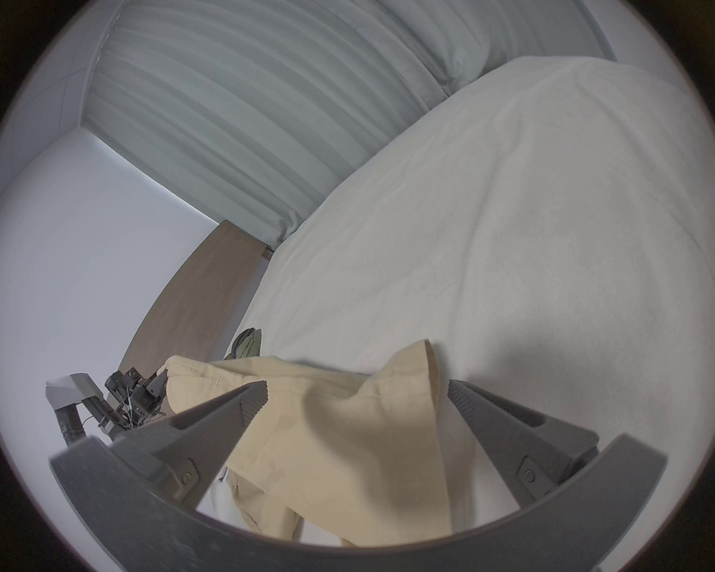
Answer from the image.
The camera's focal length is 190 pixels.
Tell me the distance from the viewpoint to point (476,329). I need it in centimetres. roughly 13.1 cm
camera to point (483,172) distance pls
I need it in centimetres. roughly 21.4 cm
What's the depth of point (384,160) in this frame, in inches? roughly 25.7 in
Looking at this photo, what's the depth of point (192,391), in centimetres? roughly 19.6 cm
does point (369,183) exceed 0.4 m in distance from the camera yes
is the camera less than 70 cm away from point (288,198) no
